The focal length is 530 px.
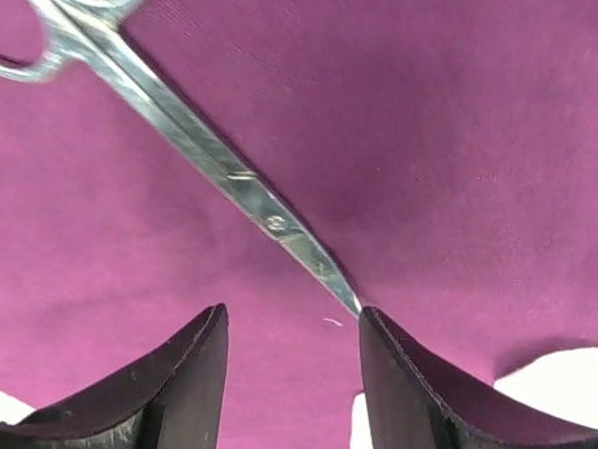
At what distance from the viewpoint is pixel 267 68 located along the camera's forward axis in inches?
4.24

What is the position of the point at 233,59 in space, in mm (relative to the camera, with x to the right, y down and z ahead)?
(-13, -33, 107)

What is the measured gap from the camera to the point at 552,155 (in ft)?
0.378

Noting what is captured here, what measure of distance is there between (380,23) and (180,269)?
9.6 centimetres

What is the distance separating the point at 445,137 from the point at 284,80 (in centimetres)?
3.7

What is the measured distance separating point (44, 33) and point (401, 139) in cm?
7.7

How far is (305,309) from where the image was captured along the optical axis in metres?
0.170

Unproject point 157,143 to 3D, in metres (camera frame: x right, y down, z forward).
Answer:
(-0.033, -0.019, 0.125)

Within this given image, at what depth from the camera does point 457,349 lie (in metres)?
0.178

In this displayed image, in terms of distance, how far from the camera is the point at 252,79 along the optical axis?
11.0 cm

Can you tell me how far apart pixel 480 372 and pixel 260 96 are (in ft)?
0.435

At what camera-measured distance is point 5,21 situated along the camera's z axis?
0.106m

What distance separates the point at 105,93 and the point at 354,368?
131 mm

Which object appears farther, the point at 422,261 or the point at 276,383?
the point at 276,383

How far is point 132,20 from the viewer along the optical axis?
10.4cm

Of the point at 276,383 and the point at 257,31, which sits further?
the point at 276,383

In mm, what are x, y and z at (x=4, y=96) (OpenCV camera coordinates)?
(-67, -29, 119)

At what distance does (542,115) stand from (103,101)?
0.094 meters

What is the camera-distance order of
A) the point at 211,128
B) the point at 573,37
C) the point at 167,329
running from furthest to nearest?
the point at 167,329 > the point at 211,128 > the point at 573,37

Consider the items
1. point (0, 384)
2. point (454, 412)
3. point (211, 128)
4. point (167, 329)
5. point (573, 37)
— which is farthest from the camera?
point (0, 384)

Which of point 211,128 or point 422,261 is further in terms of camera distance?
point 422,261

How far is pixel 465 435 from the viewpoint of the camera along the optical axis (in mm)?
57

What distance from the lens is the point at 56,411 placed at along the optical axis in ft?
0.242
